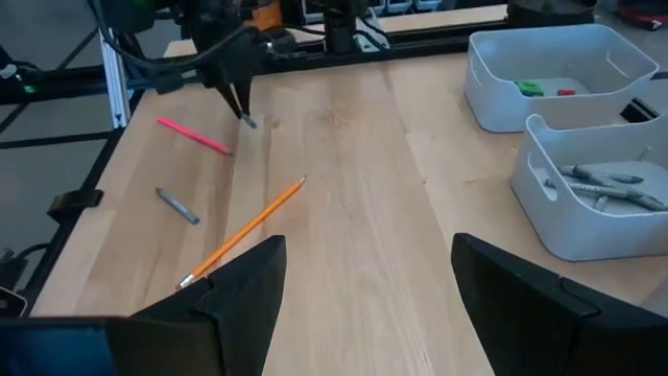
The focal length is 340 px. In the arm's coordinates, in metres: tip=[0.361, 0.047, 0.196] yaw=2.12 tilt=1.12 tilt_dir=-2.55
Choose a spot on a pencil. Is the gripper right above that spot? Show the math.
Pencil: pixel (286, 194)
Where the gripper would land: below the picture
Offset right in the picture ≈ -0.088 m
Offset up in the picture ≈ 0.210 m
Picture right, in the arm's axes = (cos(yaw), sin(yaw)) = (cos(2.12), sin(2.12)) = (-0.522, 0.853)
Picture up, in the arm's axes = (-sin(yaw), cos(yaw)) = (-0.853, -0.522)
Move = offset right × picture right + offset up × picture up = -0.088 × (-0.522, 0.853) + 0.210 × (-0.853, -0.522) = (-0.133, -0.185) m
New position = tip + move = (0.361, 0.047) + (-0.133, -0.185) = (0.228, -0.138) m
Length of the move = √((-0.133)² + (-0.185)²) = 0.228 m
Lined up (within 0.02 m)? 0.228 ≥ 0.02, so no
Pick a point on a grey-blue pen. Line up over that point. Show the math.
Grey-blue pen: pixel (163, 193)
Where the gripper would land: below the picture
Offset right in the picture ≈ -0.244 m
Offset up in the picture ≈ 0.221 m
Picture right, in the arm's axes = (cos(yaw), sin(yaw)) = (cos(2.12), sin(2.12)) = (-0.522, 0.853)
Picture up, in the arm's axes = (-sin(yaw), cos(yaw)) = (-0.853, -0.522)
Move = offset right × picture right + offset up × picture up = -0.244 × (-0.522, 0.853) + 0.221 × (-0.853, -0.522) = (-0.061, -0.323) m
New position = tip + move = (0.361, 0.047) + (-0.061, -0.323) = (0.300, -0.276) m
Length of the move = √((-0.061)² + (-0.323)²) = 0.329 m
Lined up to begin with (within 0.02 m)? 0.329 ≥ 0.02, so no
